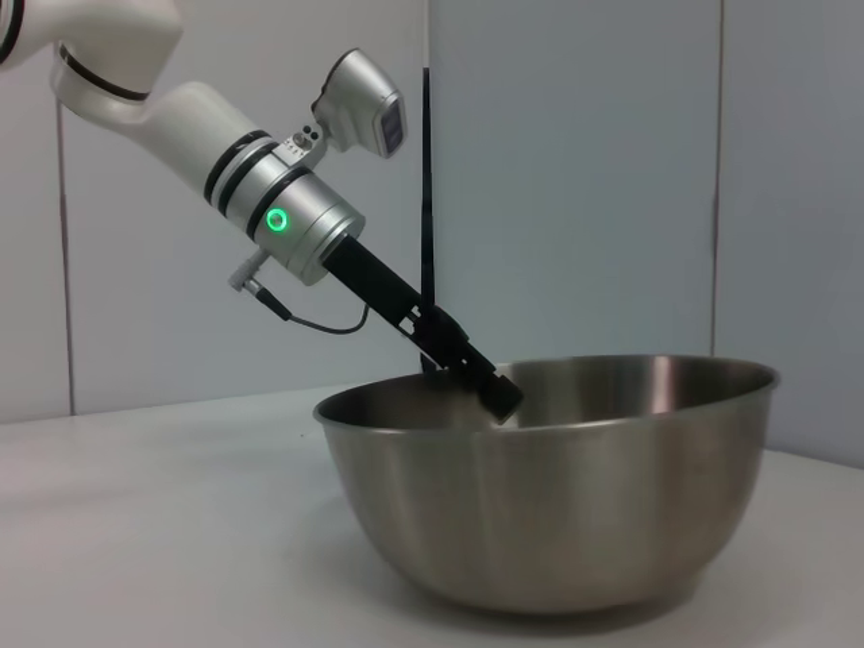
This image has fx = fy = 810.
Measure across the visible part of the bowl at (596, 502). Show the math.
True size ≈ 17.7 cm
Opposite edges: (352, 504), (758, 470)
Size in the image = √((758 - 352)² + (504 - 470)²) = 407 px
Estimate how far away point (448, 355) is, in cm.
48.4
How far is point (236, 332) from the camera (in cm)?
87.5
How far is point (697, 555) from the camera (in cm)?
34.6
